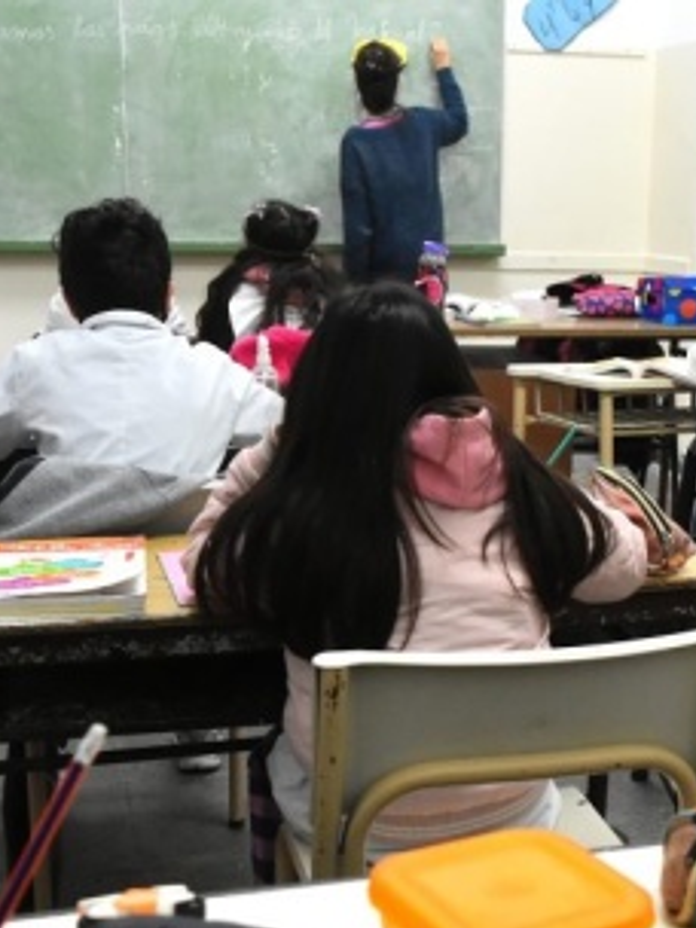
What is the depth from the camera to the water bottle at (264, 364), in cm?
342.8
